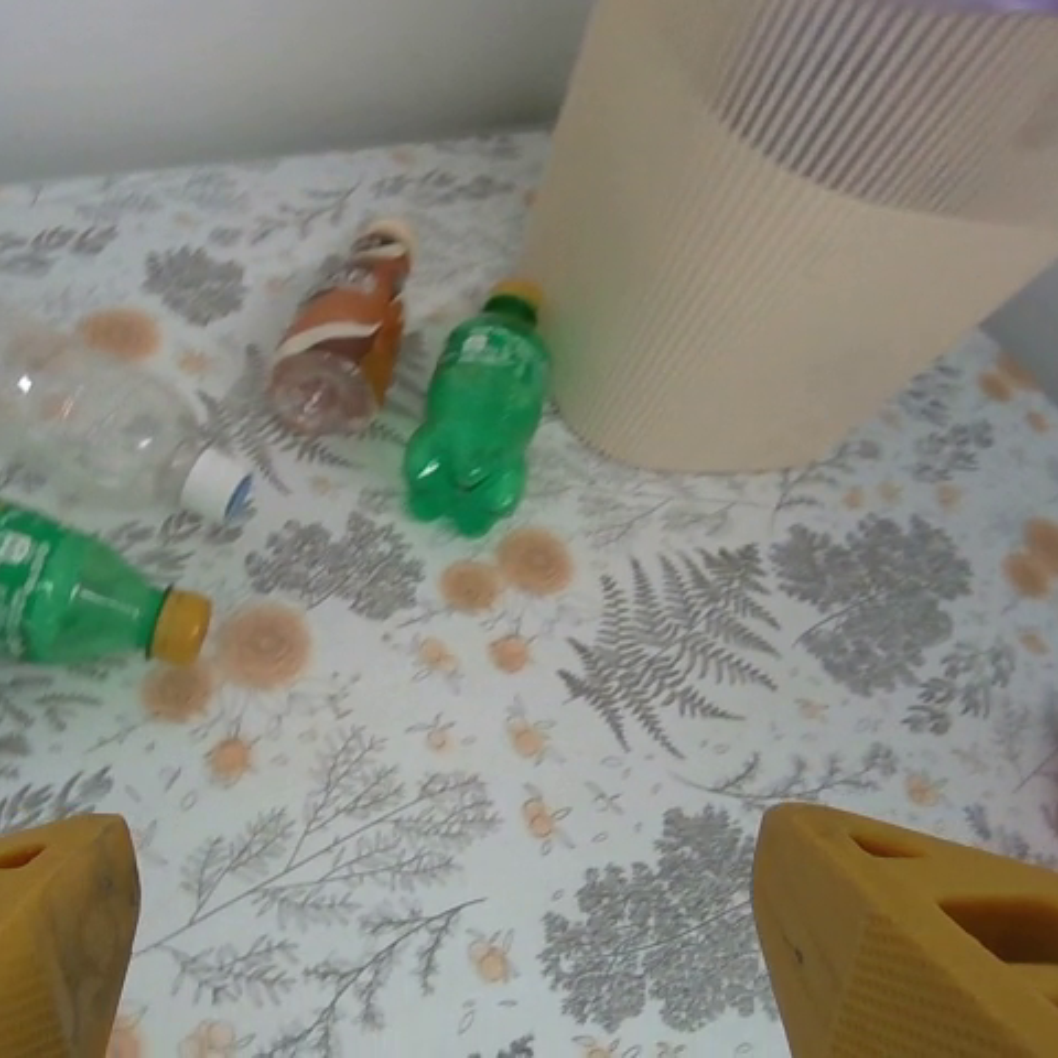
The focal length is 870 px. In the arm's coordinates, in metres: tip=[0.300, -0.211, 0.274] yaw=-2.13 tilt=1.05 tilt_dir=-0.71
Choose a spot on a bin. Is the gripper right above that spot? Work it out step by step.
Bin: at (790, 243)
Going straight down, the gripper lands at: (264, 1027)
Gap right in the image ≈ 0.173 m
Gap up in the image ≈ 0.268 m
Image right, in the arm's axes = (cos(yaw), sin(yaw)) = (cos(-2.13), sin(-2.13)) = (-0.531, -0.848)
Image up, in the arm's axes = (-sin(yaw), cos(yaw)) = (0.848, -0.531)
Move = gap right × image right + gap up × image up = 0.173 × (-0.531, -0.848) + 0.268 × (0.848, -0.531) = (0.135, -0.289) m
Target = tip + move = (0.300, -0.211) + (0.135, -0.289) = (0.435, -0.500) m
Length of the move = √(0.135² + (-0.289)²) = 0.319 m
Lined up (within 0.02 m)? 0.319 ≥ 0.02, so no
